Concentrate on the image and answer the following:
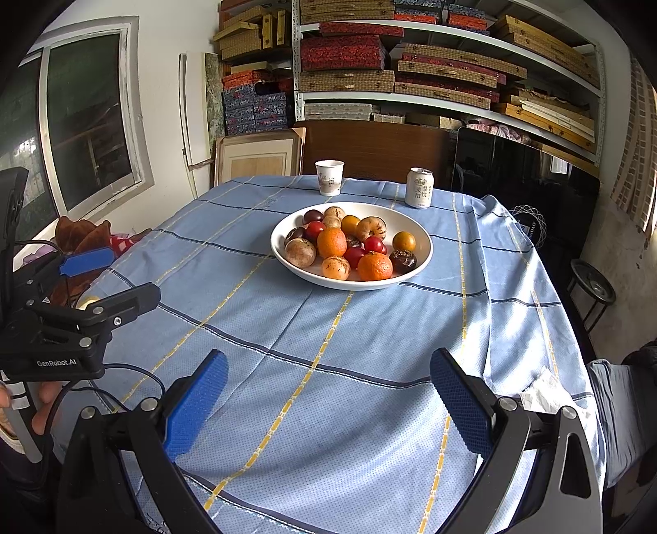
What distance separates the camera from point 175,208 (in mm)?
1364

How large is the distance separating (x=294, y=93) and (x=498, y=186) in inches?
49.79

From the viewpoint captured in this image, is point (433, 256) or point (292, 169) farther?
point (292, 169)

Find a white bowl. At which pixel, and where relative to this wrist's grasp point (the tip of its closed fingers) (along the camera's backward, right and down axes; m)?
(422,242), offset (-0.266, 0.151, -0.098)

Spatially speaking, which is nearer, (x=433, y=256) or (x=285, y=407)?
(x=285, y=407)

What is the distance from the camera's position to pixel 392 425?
0.19 m

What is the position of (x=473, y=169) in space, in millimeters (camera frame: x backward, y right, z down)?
(-1057, 736, -570)

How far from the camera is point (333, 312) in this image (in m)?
0.31

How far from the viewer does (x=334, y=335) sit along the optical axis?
0.942 feet

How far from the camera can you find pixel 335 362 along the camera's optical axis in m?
0.26

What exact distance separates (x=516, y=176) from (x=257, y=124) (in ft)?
5.29

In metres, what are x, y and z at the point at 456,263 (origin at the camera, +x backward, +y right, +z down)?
(-0.395, 0.217, -0.029)

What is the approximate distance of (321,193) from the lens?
0.64 metres

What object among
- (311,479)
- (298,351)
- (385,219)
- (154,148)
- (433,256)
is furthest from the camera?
(154,148)

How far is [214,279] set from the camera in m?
0.37

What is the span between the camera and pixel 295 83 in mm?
1149

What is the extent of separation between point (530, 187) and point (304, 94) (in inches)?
54.01

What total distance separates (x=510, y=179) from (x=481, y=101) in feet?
1.47
